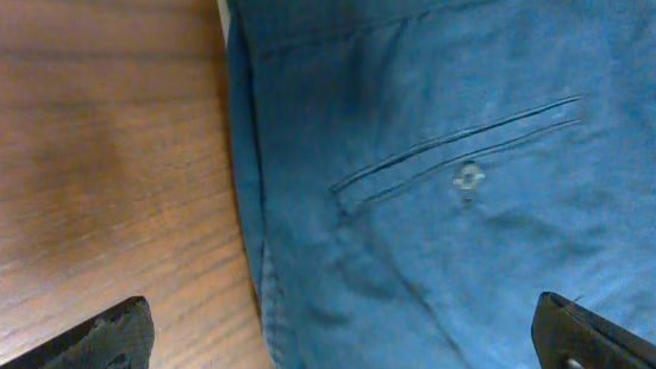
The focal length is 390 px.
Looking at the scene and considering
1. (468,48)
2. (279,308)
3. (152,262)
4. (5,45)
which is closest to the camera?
(5,45)

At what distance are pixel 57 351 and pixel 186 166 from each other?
78mm

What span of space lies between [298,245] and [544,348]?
96 mm

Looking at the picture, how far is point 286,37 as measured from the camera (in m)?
0.15

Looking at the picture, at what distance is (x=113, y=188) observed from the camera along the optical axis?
0.13 m

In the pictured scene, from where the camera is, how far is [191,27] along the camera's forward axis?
13.6 cm

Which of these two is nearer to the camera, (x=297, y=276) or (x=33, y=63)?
(x=33, y=63)

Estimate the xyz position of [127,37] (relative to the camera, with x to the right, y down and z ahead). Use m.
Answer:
(-0.065, -0.048, 0.127)

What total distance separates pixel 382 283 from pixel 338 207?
0.144ft

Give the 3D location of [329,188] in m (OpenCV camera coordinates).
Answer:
(0.001, 0.002, 0.162)

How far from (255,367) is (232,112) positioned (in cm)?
10.2

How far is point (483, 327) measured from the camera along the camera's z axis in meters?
0.21

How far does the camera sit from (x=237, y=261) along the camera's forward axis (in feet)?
0.49

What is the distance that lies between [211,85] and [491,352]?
20.1 cm

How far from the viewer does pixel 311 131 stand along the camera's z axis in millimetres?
159

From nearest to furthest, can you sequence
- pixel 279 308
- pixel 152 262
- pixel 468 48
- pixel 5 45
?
1. pixel 5 45
2. pixel 152 262
3. pixel 279 308
4. pixel 468 48

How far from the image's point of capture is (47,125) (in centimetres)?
11.8

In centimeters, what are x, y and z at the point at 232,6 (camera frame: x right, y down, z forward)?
(-3.5, -6.5, 14.1)

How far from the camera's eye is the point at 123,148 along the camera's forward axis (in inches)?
5.06

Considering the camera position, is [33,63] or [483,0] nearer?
[33,63]

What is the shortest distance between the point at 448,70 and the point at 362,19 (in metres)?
0.05

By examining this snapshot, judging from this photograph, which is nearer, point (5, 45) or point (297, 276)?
point (5, 45)

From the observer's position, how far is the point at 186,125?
138 millimetres
